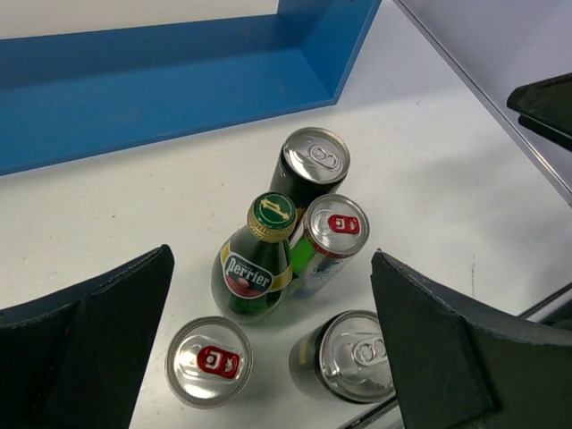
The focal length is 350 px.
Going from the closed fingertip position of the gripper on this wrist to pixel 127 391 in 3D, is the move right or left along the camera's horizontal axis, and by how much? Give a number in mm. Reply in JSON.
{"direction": "left", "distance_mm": 44}

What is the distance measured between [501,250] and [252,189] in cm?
33.4

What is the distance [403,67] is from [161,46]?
39.4 cm

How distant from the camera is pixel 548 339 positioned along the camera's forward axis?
60 millimetres

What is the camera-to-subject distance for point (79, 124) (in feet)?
1.320

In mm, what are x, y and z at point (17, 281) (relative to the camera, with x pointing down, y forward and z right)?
(60, 323, -250)

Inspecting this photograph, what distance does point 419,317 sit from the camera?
3.83 inches

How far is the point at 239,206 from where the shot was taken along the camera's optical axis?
1.333 ft

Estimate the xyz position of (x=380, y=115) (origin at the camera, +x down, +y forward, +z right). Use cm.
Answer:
(-15.3, 52.8, 14.5)

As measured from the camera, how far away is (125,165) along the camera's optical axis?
1.314 feet

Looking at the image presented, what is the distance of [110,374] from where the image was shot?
0.326ft

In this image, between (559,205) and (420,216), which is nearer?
(420,216)

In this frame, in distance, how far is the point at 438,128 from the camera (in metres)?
0.542

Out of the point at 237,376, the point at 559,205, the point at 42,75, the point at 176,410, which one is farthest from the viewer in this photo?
the point at 559,205

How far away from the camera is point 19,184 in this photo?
36.5cm

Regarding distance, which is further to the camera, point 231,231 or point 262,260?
point 231,231

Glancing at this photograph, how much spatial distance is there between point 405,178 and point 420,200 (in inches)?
1.48

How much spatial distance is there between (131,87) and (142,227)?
7.75 inches

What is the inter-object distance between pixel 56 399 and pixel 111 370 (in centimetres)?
2.4

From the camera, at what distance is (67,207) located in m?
0.364

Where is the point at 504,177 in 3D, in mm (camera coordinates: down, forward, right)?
(-59, 522, 331)

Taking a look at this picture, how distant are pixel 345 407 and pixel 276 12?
1.906ft

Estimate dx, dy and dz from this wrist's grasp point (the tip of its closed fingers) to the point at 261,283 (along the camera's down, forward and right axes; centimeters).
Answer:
(3.0, 9.8, -1.1)

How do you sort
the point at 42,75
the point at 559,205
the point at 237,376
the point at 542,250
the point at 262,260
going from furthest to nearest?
the point at 559,205 > the point at 542,250 > the point at 42,75 > the point at 262,260 > the point at 237,376

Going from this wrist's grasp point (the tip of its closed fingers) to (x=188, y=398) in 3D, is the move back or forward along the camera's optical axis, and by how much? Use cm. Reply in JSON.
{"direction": "forward", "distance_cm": 4.6}

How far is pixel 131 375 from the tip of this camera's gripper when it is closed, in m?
0.066

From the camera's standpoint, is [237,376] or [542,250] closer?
[237,376]
